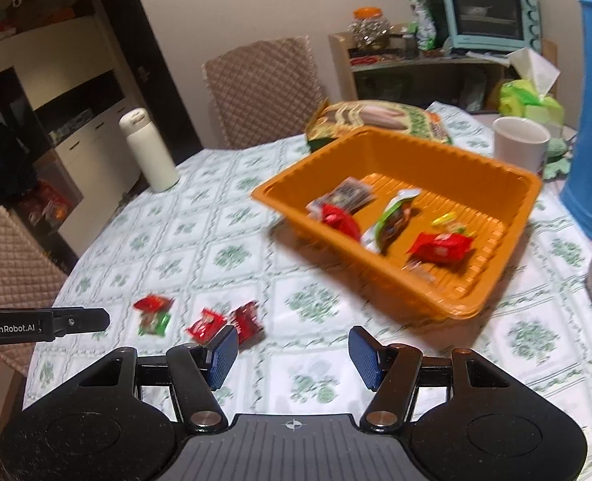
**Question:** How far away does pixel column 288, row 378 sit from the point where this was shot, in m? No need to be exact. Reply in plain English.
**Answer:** The image puts pixel column 288, row 378 at a depth of 0.24 m.

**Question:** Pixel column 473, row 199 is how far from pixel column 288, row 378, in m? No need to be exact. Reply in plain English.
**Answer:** A string stretched from pixel column 288, row 378 to pixel column 473, row 199 would measure 0.29 m.

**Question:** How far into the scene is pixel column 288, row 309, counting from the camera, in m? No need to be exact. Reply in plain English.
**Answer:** The z-distance from the camera to pixel column 288, row 309 is 0.29 m.

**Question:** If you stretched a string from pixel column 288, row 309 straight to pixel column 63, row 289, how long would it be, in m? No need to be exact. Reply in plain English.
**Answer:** From pixel column 288, row 309 to pixel column 63, row 289 it is 0.47 m.

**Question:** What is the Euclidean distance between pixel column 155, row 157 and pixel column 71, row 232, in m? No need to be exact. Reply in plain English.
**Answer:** In the real scene, pixel column 155, row 157 and pixel column 71, row 232 are separated by 1.81 m, point to point.

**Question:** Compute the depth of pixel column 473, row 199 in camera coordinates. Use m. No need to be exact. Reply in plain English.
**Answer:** The camera depth at pixel column 473, row 199 is 0.32 m.

